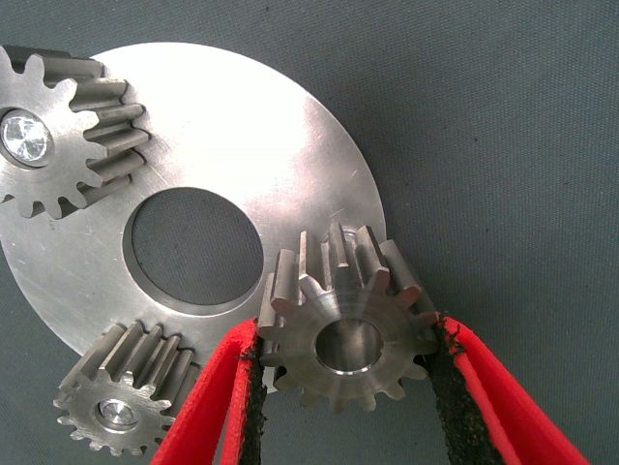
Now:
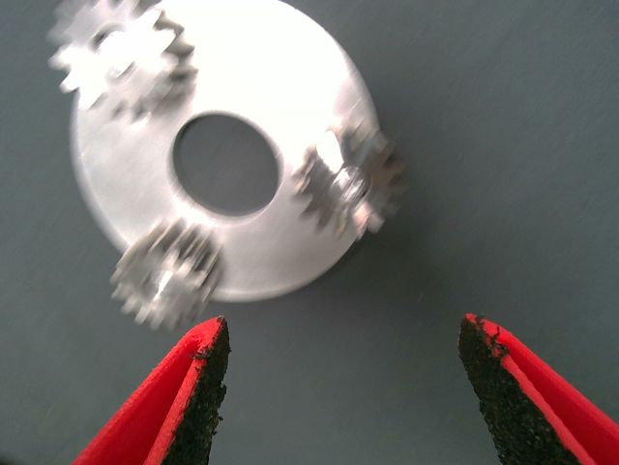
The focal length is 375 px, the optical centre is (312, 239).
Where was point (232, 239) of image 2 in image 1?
[210, 335]
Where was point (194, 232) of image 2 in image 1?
[158, 336]
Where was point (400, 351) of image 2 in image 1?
[420, 442]
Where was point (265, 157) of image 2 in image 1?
[244, 236]
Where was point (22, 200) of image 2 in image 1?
out of view
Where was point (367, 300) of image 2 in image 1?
hidden
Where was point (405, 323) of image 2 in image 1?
[424, 411]
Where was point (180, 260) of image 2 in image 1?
[141, 382]
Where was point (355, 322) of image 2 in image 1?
[365, 415]
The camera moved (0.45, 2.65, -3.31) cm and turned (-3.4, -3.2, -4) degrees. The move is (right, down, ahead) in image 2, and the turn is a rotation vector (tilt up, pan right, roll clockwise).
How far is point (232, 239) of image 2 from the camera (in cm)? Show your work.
Same point in image 1: (210, 335)
Lens distortion: small
Without the rotation = (210, 335) rotated by (3.4, 3.2, 4) degrees = (228, 304)
Shift in y = 304 - 239 = 65 px
Pixels from centre = 304 - 239 = 65 px
Depth = (focal length * move down - pixels from centre * move ahead) / shift = (375 * 2.65 - 65 * (-3.31)) / 65 = (993.75 - (-215.15)) / 65 = 1208.9 / 65 = 18.6 cm
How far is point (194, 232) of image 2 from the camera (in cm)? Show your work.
Same point in image 1: (158, 336)
Lens distortion: small
Without the rotation = (158, 336) rotated by (3.4, 3.2, 4) degrees = (178, 301)
Shift in y = 301 - 232 = 69 px
Pixels from centre = 301 - 239 = 62 px
Depth = (focal length * move down - pixels from centre * move ahead) / shift = (375 * 2.65 - 62 * (-3.31)) / 69 = (993.75 - (-205.22)) / 69 = 1198.97 / 69 = 17.4 cm
